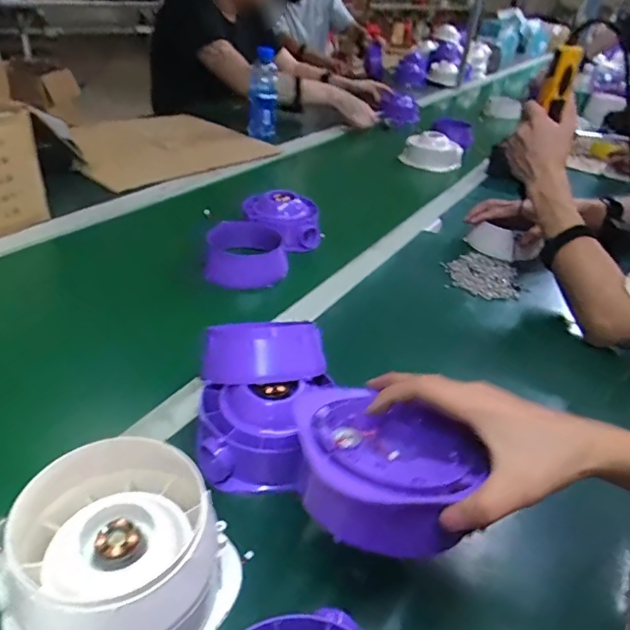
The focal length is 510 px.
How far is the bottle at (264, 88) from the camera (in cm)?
126.5
